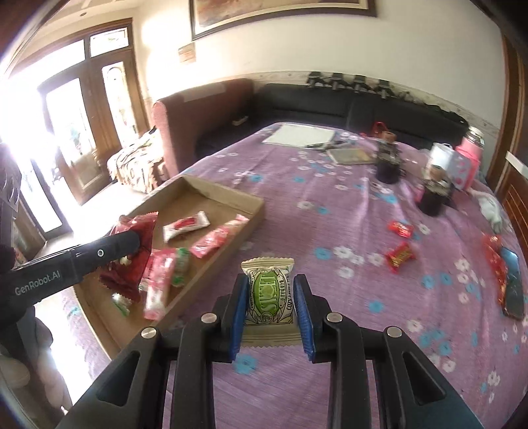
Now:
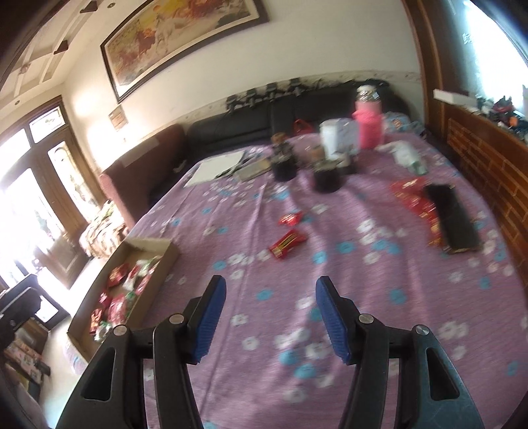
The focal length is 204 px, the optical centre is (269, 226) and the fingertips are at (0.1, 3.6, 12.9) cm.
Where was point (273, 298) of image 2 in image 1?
[385, 312]
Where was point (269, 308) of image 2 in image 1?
[381, 323]
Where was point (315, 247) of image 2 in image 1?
[423, 269]
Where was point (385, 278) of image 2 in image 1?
[470, 320]
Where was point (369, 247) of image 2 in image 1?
[462, 286]
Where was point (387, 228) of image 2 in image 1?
[475, 274]
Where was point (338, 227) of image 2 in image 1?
[440, 256]
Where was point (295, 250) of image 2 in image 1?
[404, 265]
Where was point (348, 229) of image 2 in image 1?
[448, 261]
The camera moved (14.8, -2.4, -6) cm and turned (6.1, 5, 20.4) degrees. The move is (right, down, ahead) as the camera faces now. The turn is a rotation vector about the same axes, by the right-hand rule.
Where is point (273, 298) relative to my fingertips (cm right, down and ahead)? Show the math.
Same point in image 1: (385, 312)
Lens distortion: too large to triangulate
Depth by eye ≈ 26.3 cm
Right of the camera ≈ 0.5 cm
Down from the camera ≈ 9.6 cm
Offset = (right, down, depth) - fingertips = (0.5, 9.6, 26.3) - (0.1, 3.6, 12.9) = (0.4, 6.0, 13.4) cm
Is that point where the fingertips would close? no
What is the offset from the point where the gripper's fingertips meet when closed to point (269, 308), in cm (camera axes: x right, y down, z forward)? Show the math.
Same point in image 1: (381, 323)
Lens distortion: too large to triangulate
Depth by eye ≈ 25.2 cm
Right of the camera ≈ 0.0 cm
Down from the camera ≈ 10.6 cm
Offset = (right, down, depth) - fingertips = (0.0, 10.6, 25.2) - (0.1, 3.6, 12.9) = (-0.1, 7.0, 12.3) cm
Is that point where the fingertips would close? no
